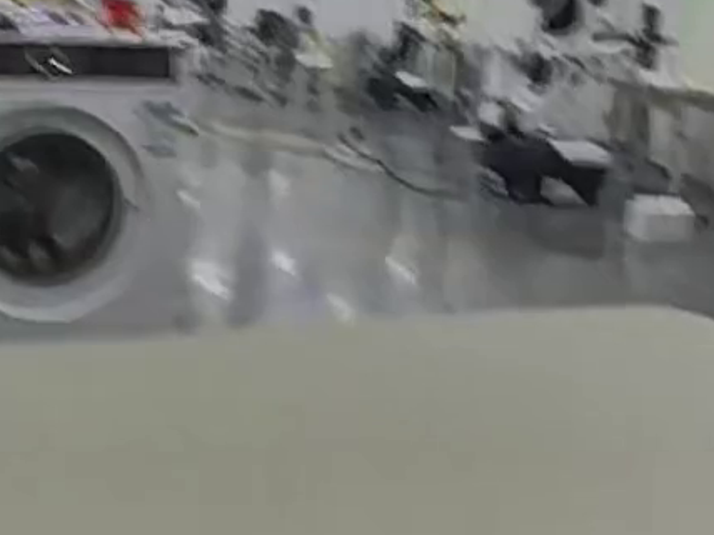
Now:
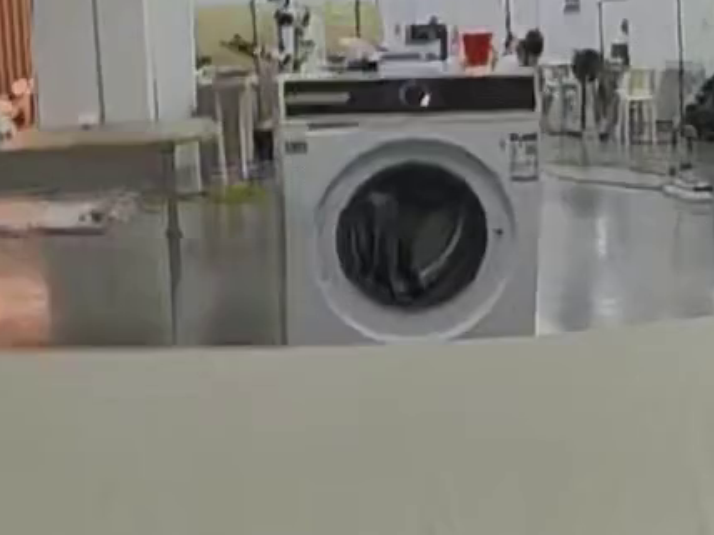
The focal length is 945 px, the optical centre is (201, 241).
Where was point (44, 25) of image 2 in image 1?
out of view
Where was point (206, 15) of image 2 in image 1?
out of view
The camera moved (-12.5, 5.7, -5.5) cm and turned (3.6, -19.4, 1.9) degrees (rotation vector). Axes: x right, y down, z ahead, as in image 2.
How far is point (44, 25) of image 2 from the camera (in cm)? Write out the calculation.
In image 1: out of view, so can't triangulate
Depth ≈ 686.8 cm
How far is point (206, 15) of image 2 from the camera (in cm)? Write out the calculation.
In image 1: out of view, so can't triangulate
Depth ≈ 810.9 cm
